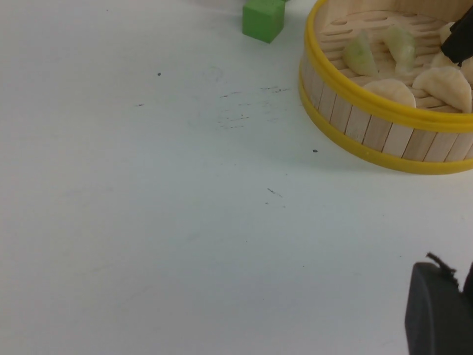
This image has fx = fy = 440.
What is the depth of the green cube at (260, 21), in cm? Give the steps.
Actual size ≈ 4.6 cm
Endpoints: (242, 21), (283, 21)
Size in the image = 283 - 242 = 41 px
Distance from the camera = focal length × actual size / size in the image = 440 × 4.6 / 41 = 49.4 cm
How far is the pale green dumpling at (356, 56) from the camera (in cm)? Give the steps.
Actual size ≈ 2.8 cm
Endpoints: (343, 60), (371, 52)
Size in the image = √((371 - 343)² + (60 - 52)²) = 29 px
Distance from the camera = focal length × actual size / size in the image = 440 × 2.8 / 29 = 42.5 cm
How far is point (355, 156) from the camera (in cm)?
41.4
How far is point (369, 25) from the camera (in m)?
0.485
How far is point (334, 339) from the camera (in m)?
0.304
